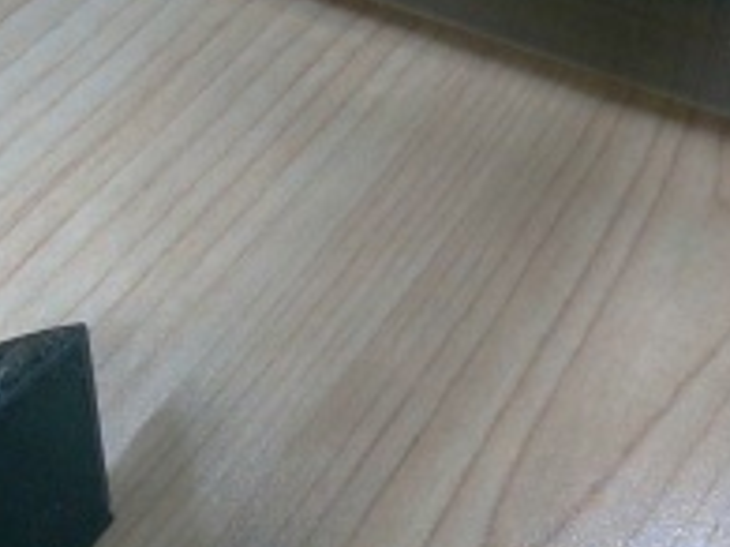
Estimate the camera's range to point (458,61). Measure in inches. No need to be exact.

5 in.

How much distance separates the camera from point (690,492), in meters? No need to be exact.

0.09 m.

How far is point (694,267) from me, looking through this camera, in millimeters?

108 mm.

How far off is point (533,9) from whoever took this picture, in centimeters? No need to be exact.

13 cm.

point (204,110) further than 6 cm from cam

Yes.

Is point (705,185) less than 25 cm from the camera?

Yes.

